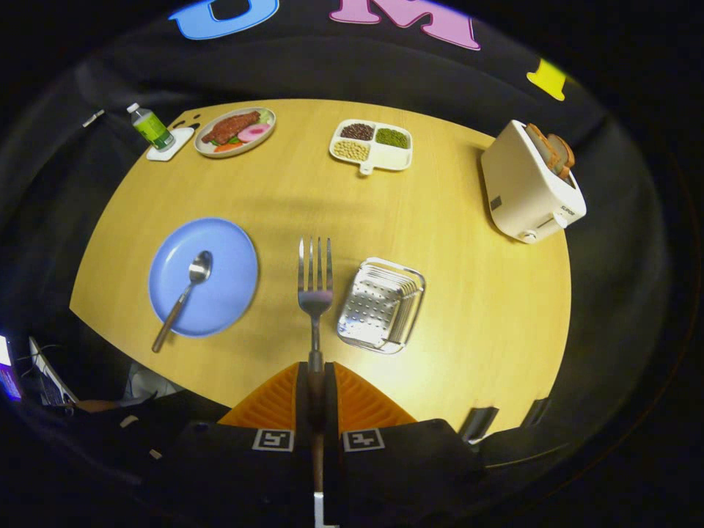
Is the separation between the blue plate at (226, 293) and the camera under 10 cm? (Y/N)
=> N
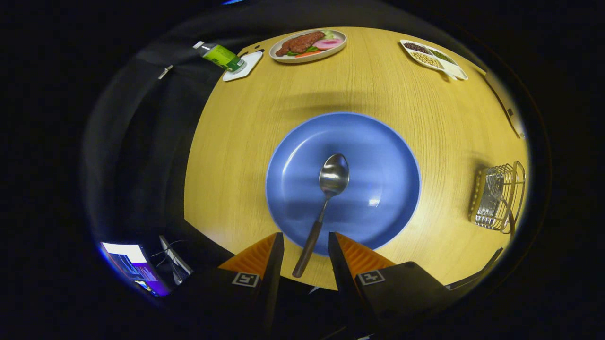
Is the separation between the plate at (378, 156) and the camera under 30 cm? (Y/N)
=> Y
